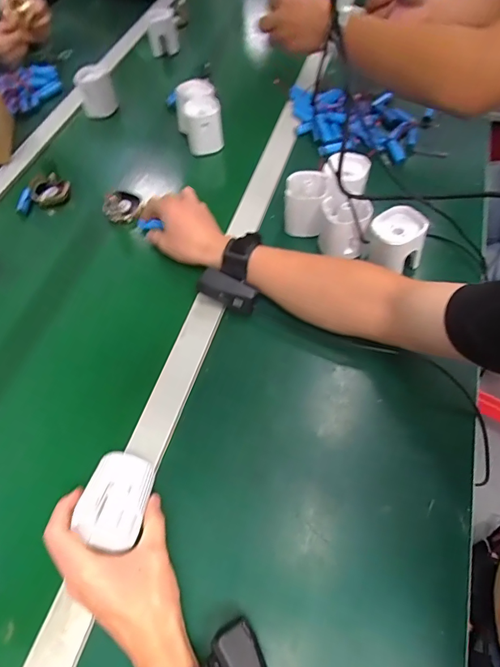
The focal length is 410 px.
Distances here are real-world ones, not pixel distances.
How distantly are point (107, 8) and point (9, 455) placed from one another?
4.147 feet

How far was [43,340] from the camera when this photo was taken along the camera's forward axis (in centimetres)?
58.9

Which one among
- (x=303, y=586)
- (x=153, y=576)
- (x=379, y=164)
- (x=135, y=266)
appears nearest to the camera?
(x=153, y=576)

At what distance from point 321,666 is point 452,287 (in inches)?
13.59

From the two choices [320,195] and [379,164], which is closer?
[320,195]

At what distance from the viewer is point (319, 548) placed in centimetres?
36.1

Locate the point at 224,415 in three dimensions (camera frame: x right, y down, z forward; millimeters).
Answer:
(-28, 92, 446)

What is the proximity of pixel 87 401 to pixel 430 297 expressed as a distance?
48.6cm

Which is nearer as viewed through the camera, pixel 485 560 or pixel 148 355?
pixel 485 560

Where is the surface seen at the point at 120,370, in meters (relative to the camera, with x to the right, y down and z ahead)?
(-0.200, 0.058, 0.623)

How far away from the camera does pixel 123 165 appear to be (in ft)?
3.04

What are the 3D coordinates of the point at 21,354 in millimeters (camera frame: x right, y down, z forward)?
(-328, 31, 578)

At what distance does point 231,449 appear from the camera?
42.5 cm

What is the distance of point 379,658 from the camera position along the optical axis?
1.026 ft

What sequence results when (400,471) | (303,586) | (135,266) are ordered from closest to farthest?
(303,586) → (400,471) → (135,266)

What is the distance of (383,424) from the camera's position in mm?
425

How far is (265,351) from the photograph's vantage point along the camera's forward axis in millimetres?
485

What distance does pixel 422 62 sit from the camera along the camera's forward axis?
2.223 ft

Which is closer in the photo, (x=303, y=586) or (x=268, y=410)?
(x=303, y=586)

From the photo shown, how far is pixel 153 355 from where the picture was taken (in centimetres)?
63.0

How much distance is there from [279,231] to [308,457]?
0.37m

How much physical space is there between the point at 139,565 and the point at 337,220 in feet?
1.40

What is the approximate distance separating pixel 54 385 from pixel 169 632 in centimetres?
41.3
